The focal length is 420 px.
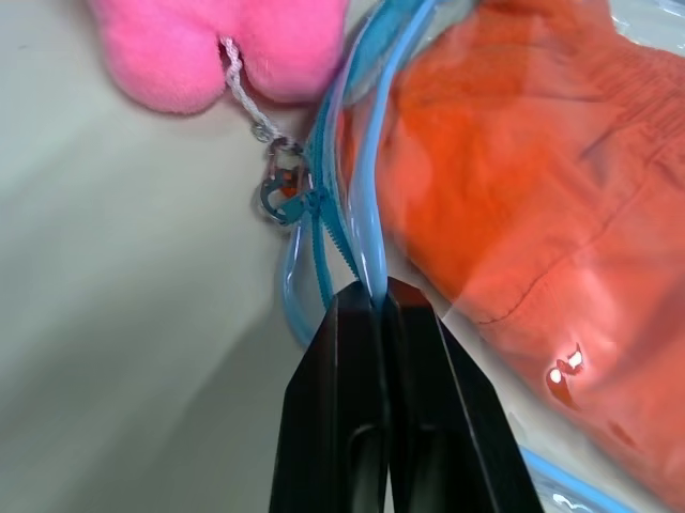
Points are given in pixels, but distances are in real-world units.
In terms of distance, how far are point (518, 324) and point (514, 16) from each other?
0.127 meters

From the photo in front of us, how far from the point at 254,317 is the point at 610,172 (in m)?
0.127

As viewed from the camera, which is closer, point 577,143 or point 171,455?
point 171,455

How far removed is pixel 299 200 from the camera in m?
0.118

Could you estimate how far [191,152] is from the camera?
0.131 m

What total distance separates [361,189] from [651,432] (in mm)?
111

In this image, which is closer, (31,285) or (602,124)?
(31,285)

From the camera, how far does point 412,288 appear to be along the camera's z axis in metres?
0.084

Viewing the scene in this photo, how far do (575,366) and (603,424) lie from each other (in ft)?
0.063

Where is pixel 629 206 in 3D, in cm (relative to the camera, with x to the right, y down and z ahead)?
(9.7, -1.6, 13.9)

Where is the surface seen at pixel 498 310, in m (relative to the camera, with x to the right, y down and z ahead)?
(0.045, 0.015, 0.117)

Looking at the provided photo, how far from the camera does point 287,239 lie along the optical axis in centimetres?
12.5

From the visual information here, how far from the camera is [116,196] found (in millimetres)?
119

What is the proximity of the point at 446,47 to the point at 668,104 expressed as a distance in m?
0.085

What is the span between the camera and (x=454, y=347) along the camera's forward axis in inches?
2.74

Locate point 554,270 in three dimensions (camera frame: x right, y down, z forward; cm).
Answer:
(6.4, 0.4, 12.4)

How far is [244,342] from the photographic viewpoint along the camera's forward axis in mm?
112

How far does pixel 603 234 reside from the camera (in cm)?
13.3

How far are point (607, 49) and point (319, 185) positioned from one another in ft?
0.459

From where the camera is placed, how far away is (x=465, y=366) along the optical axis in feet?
0.221

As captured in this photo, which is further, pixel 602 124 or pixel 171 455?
pixel 602 124
